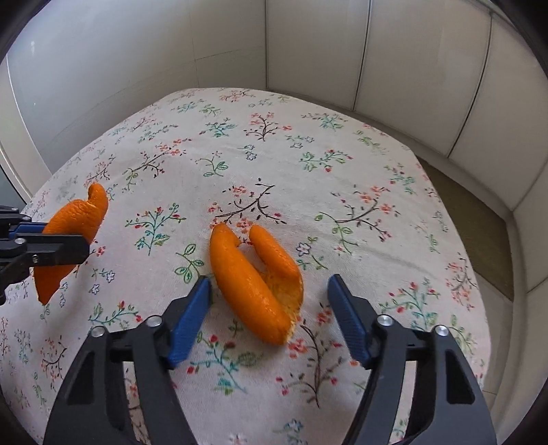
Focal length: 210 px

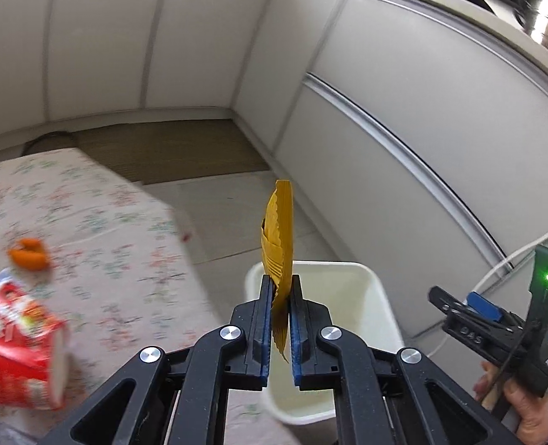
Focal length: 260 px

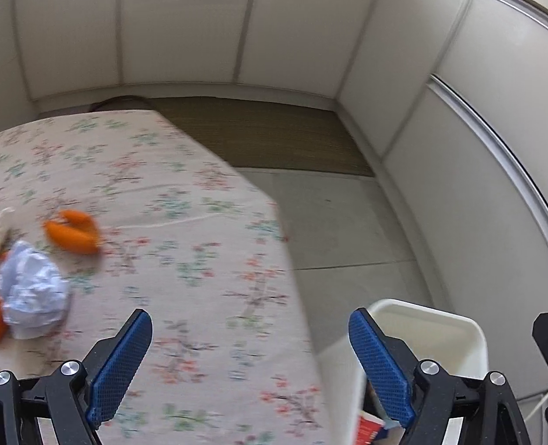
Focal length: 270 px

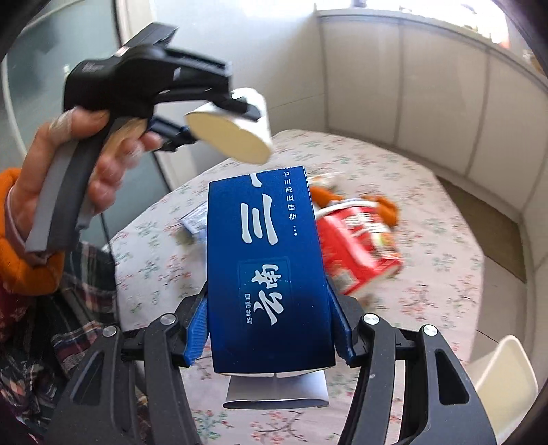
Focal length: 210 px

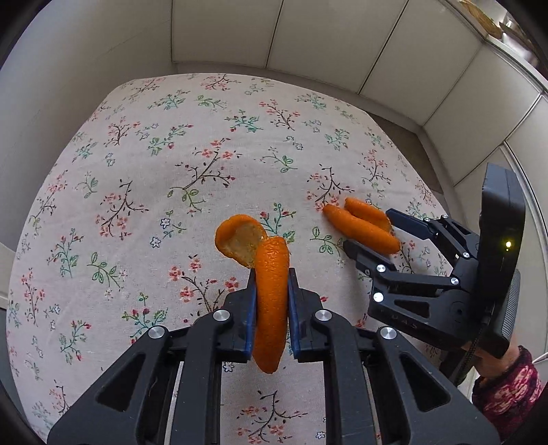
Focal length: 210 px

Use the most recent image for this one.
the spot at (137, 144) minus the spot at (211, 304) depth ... 3.5cm.
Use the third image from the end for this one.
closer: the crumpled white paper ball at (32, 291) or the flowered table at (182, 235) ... The crumpled white paper ball.
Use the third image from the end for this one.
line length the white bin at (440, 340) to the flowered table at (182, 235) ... 36.6cm.
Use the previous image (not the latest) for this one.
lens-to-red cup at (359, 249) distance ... 17.0cm.
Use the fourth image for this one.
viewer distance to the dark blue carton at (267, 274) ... 9.6cm.
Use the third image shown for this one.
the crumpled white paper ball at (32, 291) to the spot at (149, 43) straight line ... 84.7cm.
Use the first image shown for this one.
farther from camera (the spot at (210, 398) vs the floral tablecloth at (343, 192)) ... The floral tablecloth at (343, 192).
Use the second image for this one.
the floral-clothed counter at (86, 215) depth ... 30.3cm.
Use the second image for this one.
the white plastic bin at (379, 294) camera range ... 38.5cm.
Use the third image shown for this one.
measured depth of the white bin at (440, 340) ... 30.2cm.
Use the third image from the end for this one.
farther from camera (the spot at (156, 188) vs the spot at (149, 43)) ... The spot at (149, 43).
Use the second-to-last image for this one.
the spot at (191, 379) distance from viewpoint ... 16.8cm.
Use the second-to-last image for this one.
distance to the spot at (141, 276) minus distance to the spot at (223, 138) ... 9.2cm.
